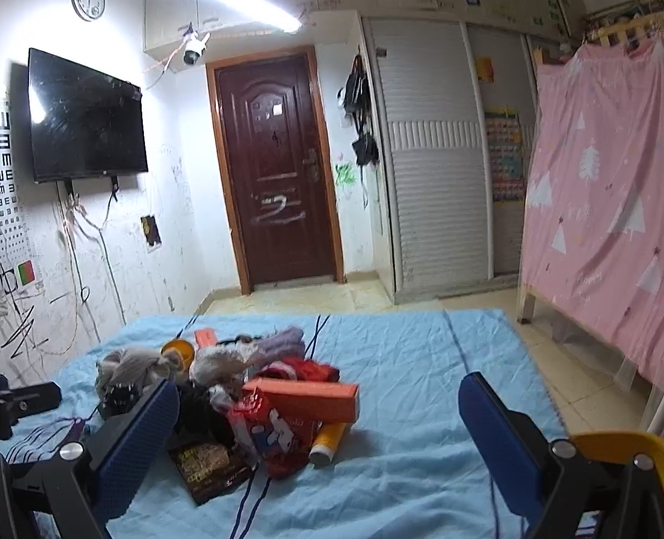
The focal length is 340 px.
Is the spot at pixel (597, 318) farther from the camera than the spot at pixel (360, 272), or is it the other way around?
A) the spot at pixel (360, 272) B) the spot at pixel (597, 318)
A
What's the depth of the spot at pixel (365, 18) in this frame?
A) 0.73m B) 1.77m C) 1.14m
B
So how far away from us is the spot at pixel (205, 65) in this picture?
A) 2.28m B) 0.66m C) 1.22m
A
How far does the camera sit from the spot at pixel (235, 246)?
A) 2.74m B) 4.84m
A
Distance of the spot at pixel (572, 216) from the lens?
A) 1.30m B) 0.88m
A
distance from the spot at pixel (572, 216) to the spot at pixel (360, 272)?
A) 2.86m B) 1.86m
B
What's the camera's distance to the spot at pixel (104, 361)?
A) 0.51m B) 0.28m C) 0.08m D) 0.15m
B
